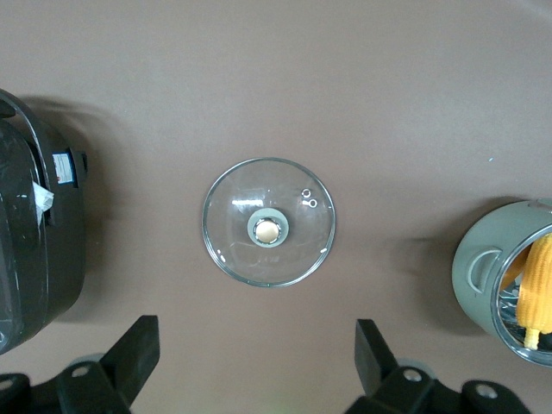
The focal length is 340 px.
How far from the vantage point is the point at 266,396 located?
671 mm

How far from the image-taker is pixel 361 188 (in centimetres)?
59.6

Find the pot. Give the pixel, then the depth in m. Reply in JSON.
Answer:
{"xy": [483, 267], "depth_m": 0.510}

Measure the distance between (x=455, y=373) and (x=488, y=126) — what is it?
18.79 inches

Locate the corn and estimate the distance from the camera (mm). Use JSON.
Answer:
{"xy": [536, 289], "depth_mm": 494}

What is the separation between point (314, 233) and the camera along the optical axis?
2.002 feet

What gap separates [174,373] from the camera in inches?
26.12

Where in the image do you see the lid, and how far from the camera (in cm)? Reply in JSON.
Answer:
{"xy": [267, 221], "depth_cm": 56.7}

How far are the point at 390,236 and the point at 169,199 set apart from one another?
407 mm

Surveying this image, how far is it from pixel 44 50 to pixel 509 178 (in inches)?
32.79

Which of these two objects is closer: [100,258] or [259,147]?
[259,147]

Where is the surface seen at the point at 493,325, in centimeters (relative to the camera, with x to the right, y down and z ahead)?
(32.2, 17.2, 49.5)

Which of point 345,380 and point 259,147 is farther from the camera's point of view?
point 345,380

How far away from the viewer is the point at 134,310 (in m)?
0.64

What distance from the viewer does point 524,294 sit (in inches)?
19.86

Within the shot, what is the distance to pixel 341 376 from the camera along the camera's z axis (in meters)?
0.66

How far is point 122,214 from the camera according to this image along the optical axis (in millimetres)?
606

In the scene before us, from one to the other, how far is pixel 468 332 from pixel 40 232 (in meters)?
0.75

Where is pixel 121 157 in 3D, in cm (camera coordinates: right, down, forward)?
(-27.8, -9.4, 58.8)

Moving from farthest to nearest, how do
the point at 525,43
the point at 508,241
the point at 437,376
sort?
the point at 437,376 → the point at 525,43 → the point at 508,241
